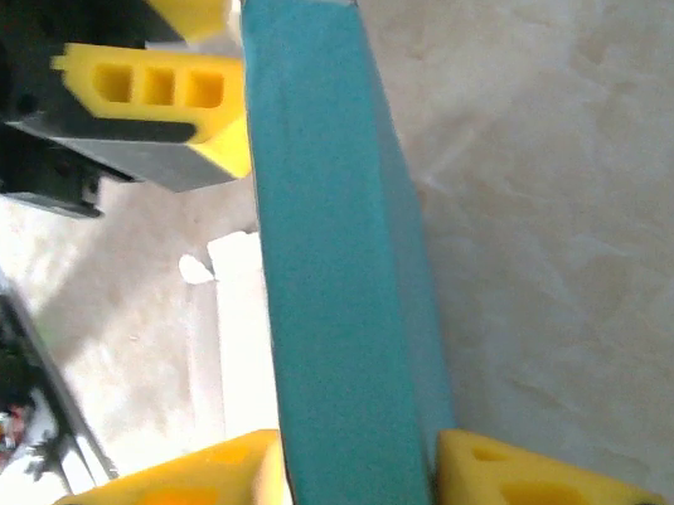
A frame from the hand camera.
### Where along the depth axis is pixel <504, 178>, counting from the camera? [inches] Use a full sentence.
The estimated depth of pixel <504, 178> from the camera is 8.6 in.

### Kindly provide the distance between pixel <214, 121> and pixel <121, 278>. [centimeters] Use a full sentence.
Taking depth into account, pixel <214, 121> and pixel <121, 278> are 29.7 cm apart.

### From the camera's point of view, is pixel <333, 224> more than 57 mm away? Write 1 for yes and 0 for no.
1

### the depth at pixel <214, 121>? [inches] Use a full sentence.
The z-distance from the camera to pixel <214, 121> is 5.3 in.

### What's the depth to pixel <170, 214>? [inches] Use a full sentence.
Seen from the camera, pixel <170, 214> lies at a depth of 14.4 in.

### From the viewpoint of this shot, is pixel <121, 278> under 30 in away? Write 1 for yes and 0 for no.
1

